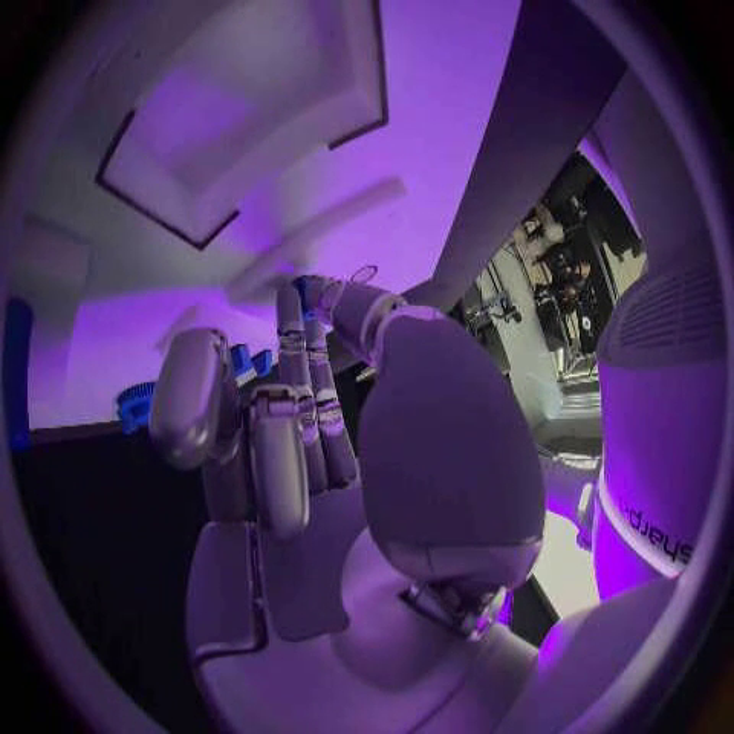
The point at <265, 318> appears at a camera distance of 5.7 in.
The z-distance from the camera to the point at <271, 328> is 6.4 in.
The actual distance between the point at <271, 328> and the point at <462, 214> is close to 7.1 in.
Relative to the camera, the point at <462, 214> sits at a depth of 5.7 in.
Going straight from the point at <369, 216> to the point at <265, 318> covers 3.8 in.
In this image, the depth of the point at <404, 257> is roughly 6.5 in.
